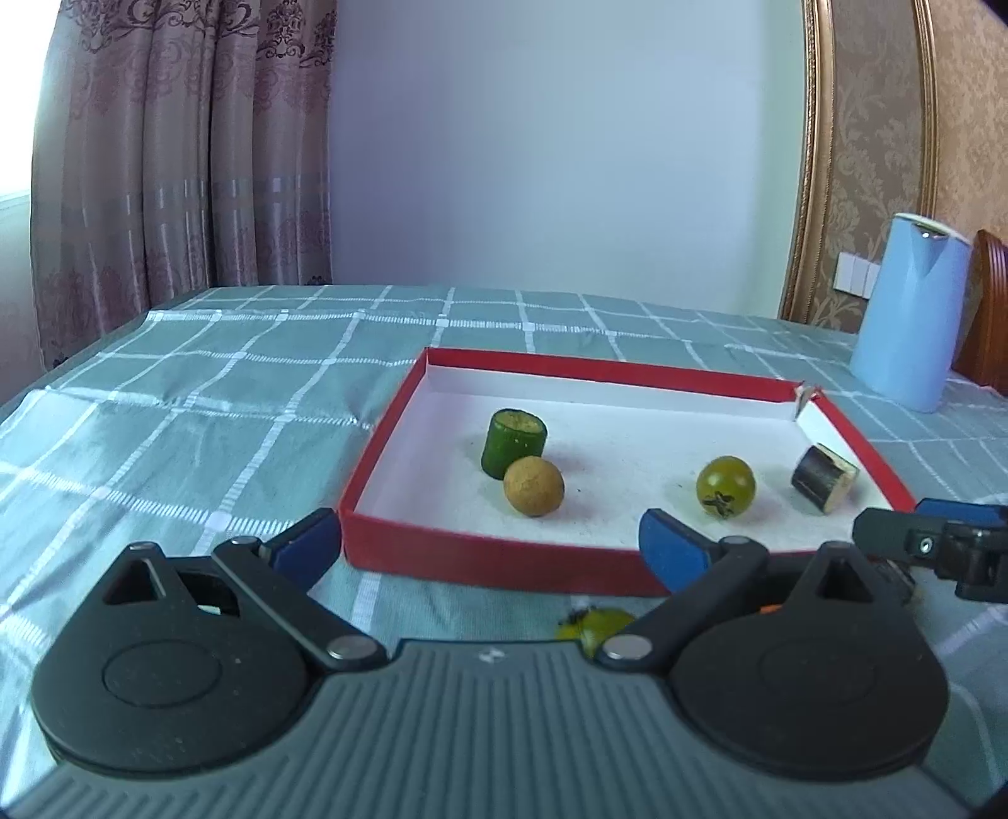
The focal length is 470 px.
Question: To grasp the tan round fruit at pixel (533, 487), what opening width is needed?
Answer: About 2.9 centimeters.

Question: Which one's nearer, the green cylinder or the red tray?
Answer: The red tray.

Question: Which is more close to camera, the checked tablecloth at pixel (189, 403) or the green tomato?
Answer: The green tomato.

Question: Please tell me the depth of the yellow-green fruit at pixel (599, 624) as seen from the camera.
Answer: About 14.1 centimeters.

